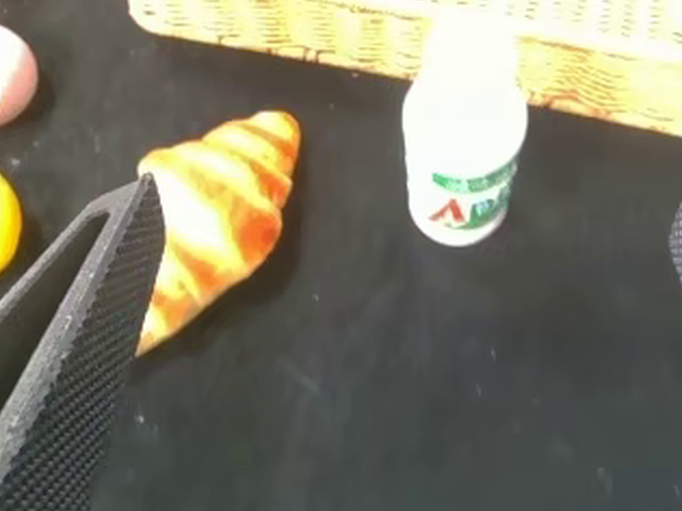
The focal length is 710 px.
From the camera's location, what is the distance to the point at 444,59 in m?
0.272

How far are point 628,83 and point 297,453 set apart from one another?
249mm

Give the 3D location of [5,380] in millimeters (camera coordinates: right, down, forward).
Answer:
(-39, 14, 83)

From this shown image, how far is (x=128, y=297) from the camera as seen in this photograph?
104mm

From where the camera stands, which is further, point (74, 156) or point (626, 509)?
point (74, 156)

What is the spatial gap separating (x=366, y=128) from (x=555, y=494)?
21.6 cm

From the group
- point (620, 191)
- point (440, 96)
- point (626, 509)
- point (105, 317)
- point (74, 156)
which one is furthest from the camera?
point (74, 156)

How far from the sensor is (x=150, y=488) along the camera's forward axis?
347mm

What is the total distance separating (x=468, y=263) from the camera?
1.200 feet

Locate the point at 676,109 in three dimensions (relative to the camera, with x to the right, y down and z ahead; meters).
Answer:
(0.176, -0.076, 0.359)

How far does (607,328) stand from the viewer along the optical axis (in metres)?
0.344

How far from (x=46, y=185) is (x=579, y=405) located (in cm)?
31.7

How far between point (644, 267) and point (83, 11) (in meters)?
0.374

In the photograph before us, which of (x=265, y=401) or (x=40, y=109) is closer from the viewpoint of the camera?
(x=265, y=401)

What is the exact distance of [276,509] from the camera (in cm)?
33.5

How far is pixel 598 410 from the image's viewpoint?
0.331 meters

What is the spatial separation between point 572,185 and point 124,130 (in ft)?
0.852

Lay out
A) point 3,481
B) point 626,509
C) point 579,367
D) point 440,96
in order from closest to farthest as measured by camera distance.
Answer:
1. point 3,481
2. point 440,96
3. point 626,509
4. point 579,367

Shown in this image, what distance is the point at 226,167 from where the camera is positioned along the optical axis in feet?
1.165

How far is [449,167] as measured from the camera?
29.2 cm

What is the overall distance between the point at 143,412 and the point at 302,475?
87 millimetres

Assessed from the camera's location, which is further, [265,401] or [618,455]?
[265,401]

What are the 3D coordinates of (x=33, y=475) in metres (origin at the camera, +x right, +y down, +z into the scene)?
(-0.032, 0.023, 0.076)
